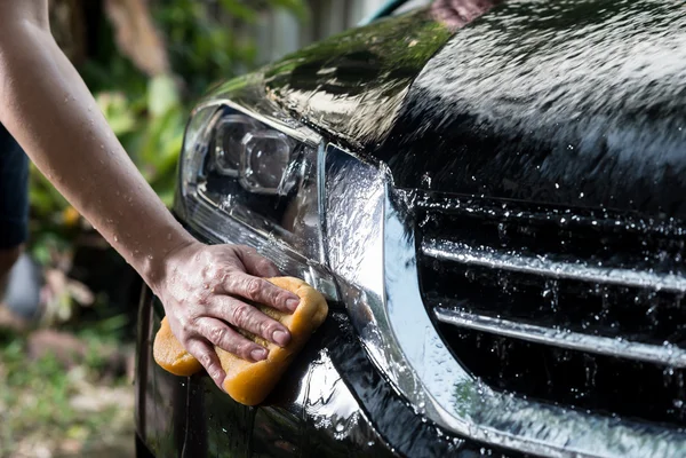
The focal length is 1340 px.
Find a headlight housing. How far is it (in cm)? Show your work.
Position in the image: (255, 186)
Edges: (196, 110), (335, 295)
Apparent span = sqrt((335 - 196)^2 + (295 - 110)^2) = 231 px
Actual span: about 29.1 cm
Depth = focal length * actual span / apparent span = 1340 * 29.1 / 231 = 168.8 cm
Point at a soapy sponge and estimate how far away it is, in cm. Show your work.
Position in the image: (247, 371)
Edges: (174, 373), (327, 312)
Apparent span = sqrt((327 - 174)^2 + (373 - 312)^2) = 165 px
Actual span: about 18.0 cm
Depth = focal length * actual span / apparent span = 1340 * 18.0 / 165 = 146.2 cm
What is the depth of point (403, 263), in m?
1.448
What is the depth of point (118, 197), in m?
1.625
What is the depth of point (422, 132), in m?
1.466
